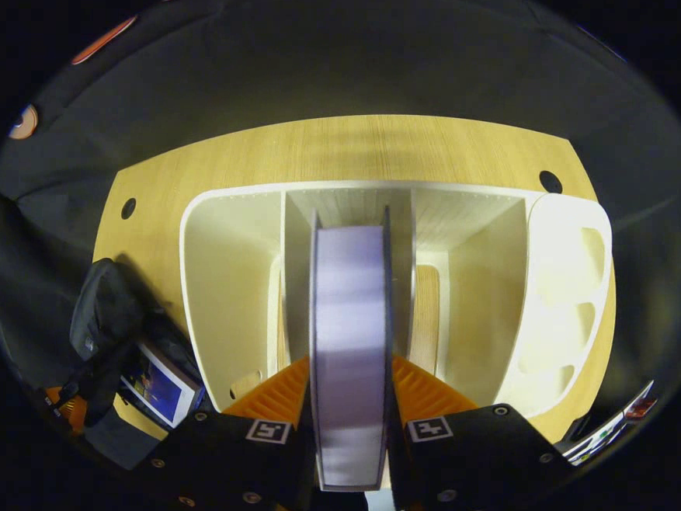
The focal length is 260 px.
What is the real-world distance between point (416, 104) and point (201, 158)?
38.7 cm

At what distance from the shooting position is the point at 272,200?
0.521 feet

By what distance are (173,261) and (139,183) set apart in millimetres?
278

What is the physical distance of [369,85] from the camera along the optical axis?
258 mm

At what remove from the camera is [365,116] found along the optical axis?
1.134 feet

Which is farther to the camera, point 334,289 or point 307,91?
point 307,91

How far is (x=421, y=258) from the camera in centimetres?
29.5

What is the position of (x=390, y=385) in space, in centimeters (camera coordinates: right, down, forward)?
(2.3, 6.7, 9.8)

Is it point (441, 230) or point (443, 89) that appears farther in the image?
point (443, 89)

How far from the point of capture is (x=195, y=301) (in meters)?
0.17

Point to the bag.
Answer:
(105, 321)

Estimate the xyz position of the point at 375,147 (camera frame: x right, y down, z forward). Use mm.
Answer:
(51, -180, 336)

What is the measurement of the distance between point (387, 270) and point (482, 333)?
0.14 m

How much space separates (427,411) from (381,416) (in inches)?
0.96

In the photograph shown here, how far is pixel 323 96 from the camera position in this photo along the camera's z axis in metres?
0.29

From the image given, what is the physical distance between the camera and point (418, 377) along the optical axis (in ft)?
0.35

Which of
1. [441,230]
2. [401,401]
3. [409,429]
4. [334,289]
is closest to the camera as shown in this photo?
[409,429]

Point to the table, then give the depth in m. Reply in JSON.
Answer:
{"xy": [349, 146], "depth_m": 0.341}

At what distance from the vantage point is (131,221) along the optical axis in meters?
0.39
